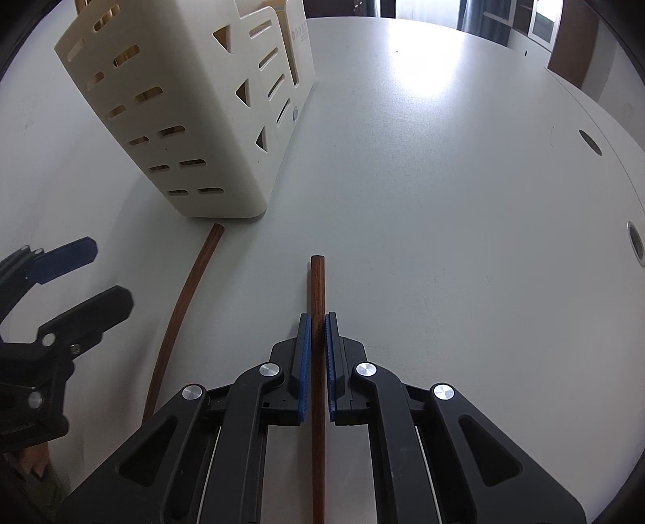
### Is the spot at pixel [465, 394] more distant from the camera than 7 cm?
Yes.

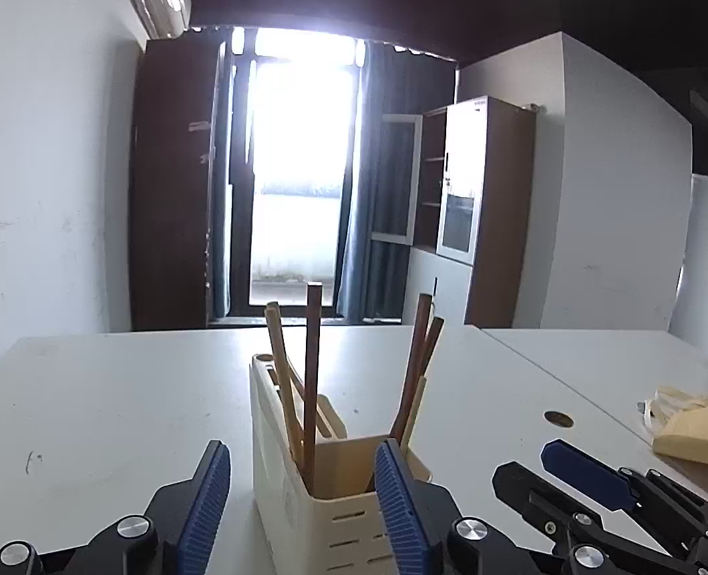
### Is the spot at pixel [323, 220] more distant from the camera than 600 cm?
No.

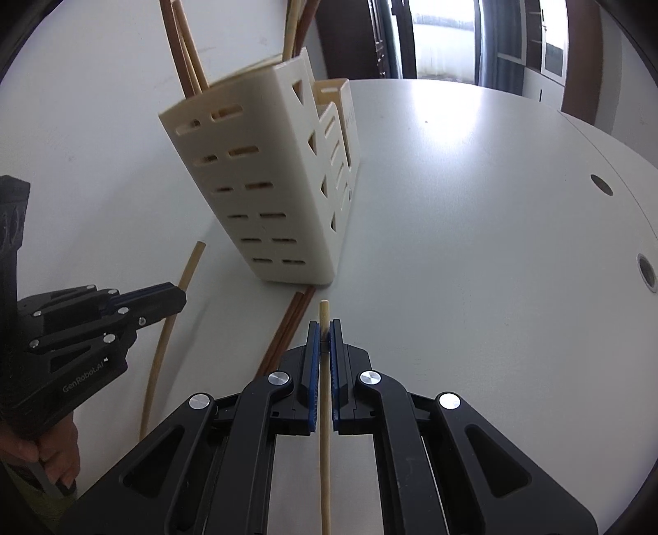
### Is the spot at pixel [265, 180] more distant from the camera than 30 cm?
No.

